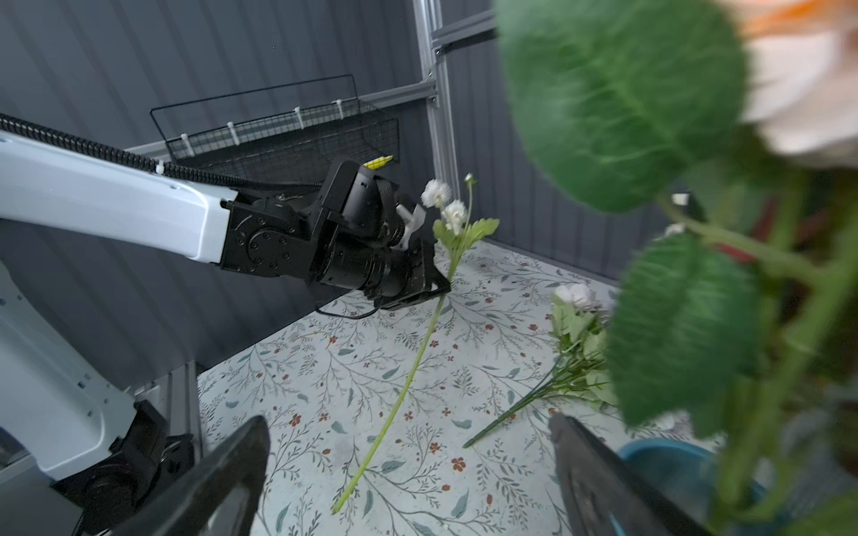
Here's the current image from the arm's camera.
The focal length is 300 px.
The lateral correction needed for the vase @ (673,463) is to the right.
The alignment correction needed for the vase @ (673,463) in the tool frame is 5.0 in right and 2.4 in down.
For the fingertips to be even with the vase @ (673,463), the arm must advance 1.2 in.
